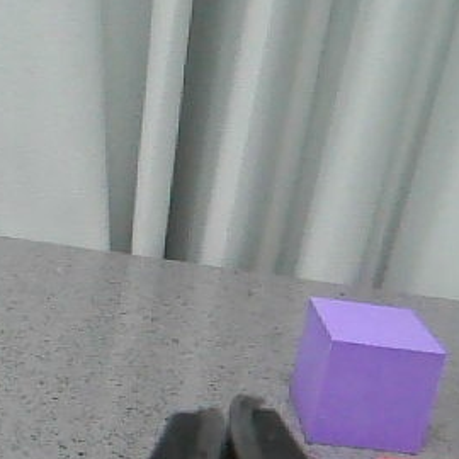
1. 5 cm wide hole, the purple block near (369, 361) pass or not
no
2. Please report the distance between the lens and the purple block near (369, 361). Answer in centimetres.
about 42.3 cm
